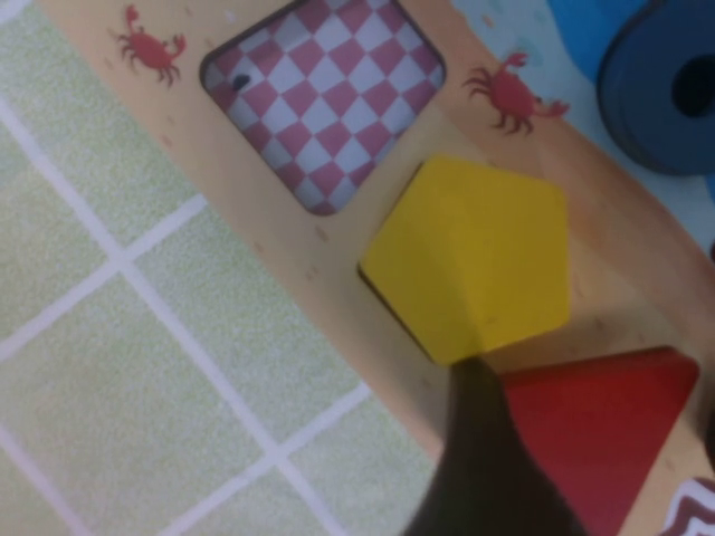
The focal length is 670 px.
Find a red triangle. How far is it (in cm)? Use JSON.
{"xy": [603, 429], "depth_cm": 12.0}
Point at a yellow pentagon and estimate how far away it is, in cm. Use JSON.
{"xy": [475, 257], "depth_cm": 11.9}
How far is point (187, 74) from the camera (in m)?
0.118
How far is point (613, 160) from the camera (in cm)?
12.1
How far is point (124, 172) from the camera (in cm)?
12.4
